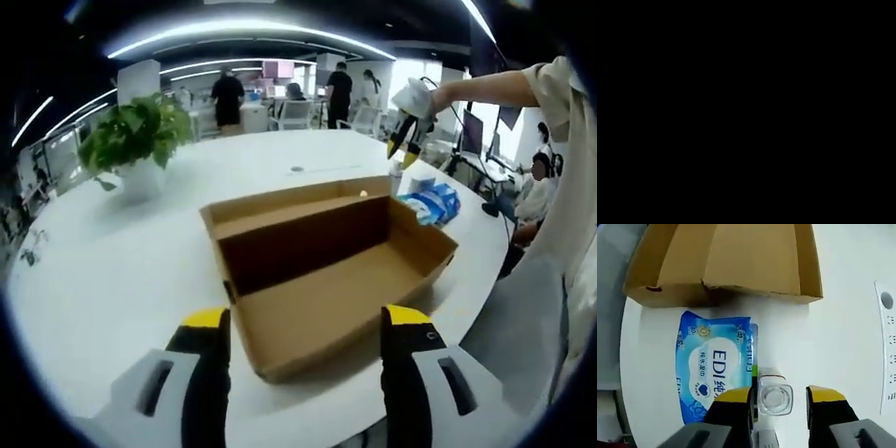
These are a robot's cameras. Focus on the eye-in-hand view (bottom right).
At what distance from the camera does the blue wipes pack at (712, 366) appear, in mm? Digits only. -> 202
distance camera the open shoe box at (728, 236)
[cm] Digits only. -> 17.8
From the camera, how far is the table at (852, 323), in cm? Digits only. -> 22.1
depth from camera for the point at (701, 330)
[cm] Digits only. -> 20.9
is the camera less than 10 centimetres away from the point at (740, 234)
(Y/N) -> N
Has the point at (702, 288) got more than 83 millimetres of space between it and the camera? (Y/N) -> Y
